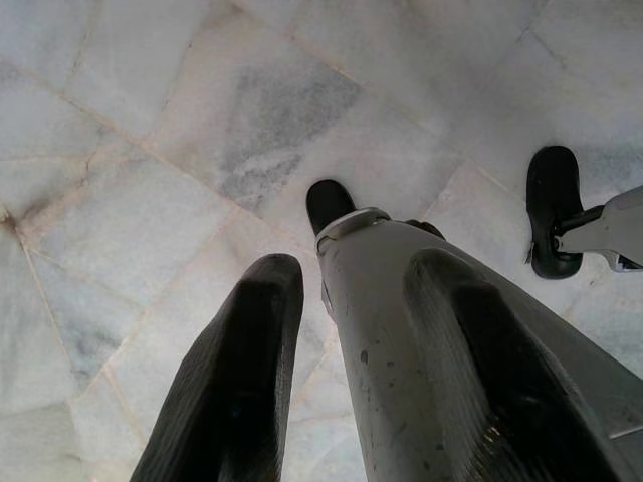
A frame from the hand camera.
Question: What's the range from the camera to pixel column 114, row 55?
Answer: About 611 millimeters.

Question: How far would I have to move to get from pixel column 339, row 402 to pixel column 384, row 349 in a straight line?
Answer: About 616 millimeters.

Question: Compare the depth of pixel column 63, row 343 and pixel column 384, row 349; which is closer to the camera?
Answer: Pixel column 384, row 349.

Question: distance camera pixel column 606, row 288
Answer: About 649 millimeters.

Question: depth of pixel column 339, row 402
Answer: About 684 millimeters.

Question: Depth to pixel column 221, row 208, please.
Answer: About 639 millimeters.

